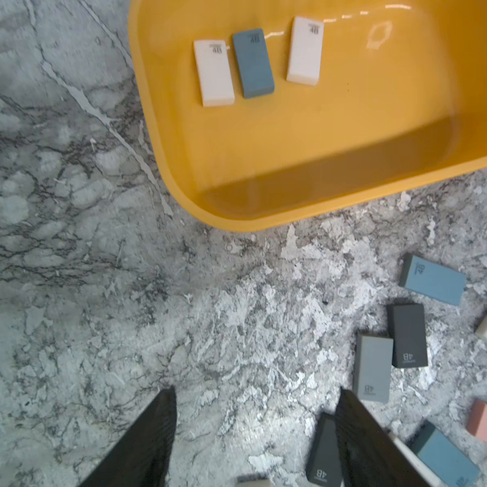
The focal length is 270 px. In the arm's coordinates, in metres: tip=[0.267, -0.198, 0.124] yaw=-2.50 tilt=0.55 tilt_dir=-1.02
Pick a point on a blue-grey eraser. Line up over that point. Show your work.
Blue-grey eraser: at (248, 41)
Going straight down, the gripper lands at: (243, 331)
Gap right in the picture ~ 0.005 m
Gap up in the picture ~ 0.207 m
Picture right, in the arm's axes = (cos(yaw), sin(yaw)) = (cos(-2.50), sin(-2.50)) = (-0.801, -0.598)
Picture up, in the arm's axes = (-sin(yaw), cos(yaw)) = (0.598, -0.801)
Move = gap right * picture right + gap up * picture up = 0.005 * (-0.801, -0.598) + 0.207 * (0.598, -0.801) = (0.120, -0.169) m
Target = tip + move = (0.267, -0.198) + (0.120, -0.169) = (0.387, -0.367) m
Distance to move = sqrt(0.120**2 + (-0.169)**2) = 0.207 m
Lined up already (within 0.02 m)? 0.207 >= 0.02, so no
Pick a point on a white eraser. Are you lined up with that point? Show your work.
White eraser: at (211, 54)
Going straight down, the gripper lands at: (243, 331)
Gap right in the picture ~ -0.023 m
Gap up in the picture ~ 0.196 m
Picture right, in the arm's axes = (cos(yaw), sin(yaw)) = (cos(-2.50), sin(-2.50)) = (-0.801, -0.598)
Picture up, in the arm's axes = (-sin(yaw), cos(yaw)) = (0.598, -0.801)
Move = gap right * picture right + gap up * picture up = -0.023 * (-0.801, -0.598) + 0.196 * (0.598, -0.801) = (0.136, -0.143) m
Target = tip + move = (0.267, -0.198) + (0.136, -0.143) = (0.403, -0.341) m
Distance to move = sqrt(0.136**2 + (-0.143)**2) = 0.197 m
Lined up (within 0.02 m)? 0.197 >= 0.02, so no
